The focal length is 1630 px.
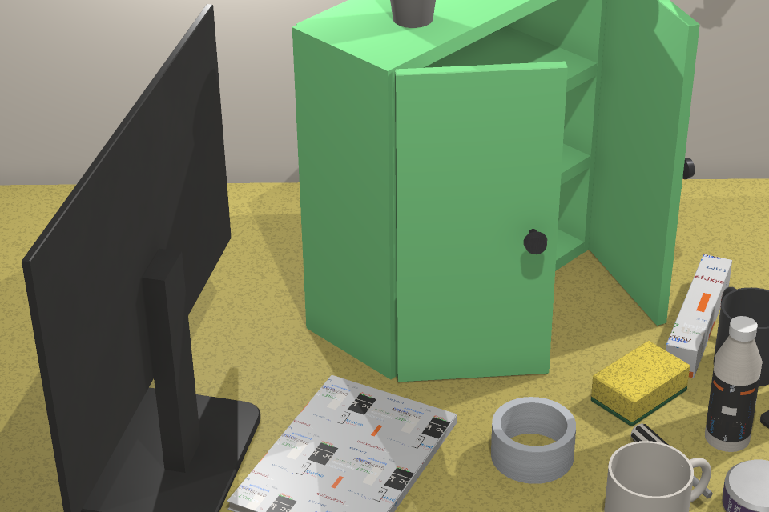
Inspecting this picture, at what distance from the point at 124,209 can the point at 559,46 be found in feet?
2.31

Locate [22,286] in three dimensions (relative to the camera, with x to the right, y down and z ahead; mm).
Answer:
(-482, 41, 2175)

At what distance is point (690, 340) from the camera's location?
1.99 metres

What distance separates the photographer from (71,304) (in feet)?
5.02

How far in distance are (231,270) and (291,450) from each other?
0.39m

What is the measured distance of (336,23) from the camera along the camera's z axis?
1855 millimetres

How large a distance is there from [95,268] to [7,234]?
741 mm

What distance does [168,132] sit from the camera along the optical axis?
1738 millimetres

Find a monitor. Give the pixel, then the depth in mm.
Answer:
(138, 305), 1714 mm

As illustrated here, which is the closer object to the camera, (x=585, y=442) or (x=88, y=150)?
(x=585, y=442)

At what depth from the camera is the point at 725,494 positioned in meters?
1.80

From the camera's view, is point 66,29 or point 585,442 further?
point 66,29

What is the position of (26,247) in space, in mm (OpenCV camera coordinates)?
(-493, -12, 2250)

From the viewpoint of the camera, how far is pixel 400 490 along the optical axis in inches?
71.88

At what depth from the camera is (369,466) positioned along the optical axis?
6.095 ft

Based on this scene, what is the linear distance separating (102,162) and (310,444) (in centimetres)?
48.6

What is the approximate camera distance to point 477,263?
6.252ft

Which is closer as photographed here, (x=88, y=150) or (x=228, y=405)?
(x=228, y=405)
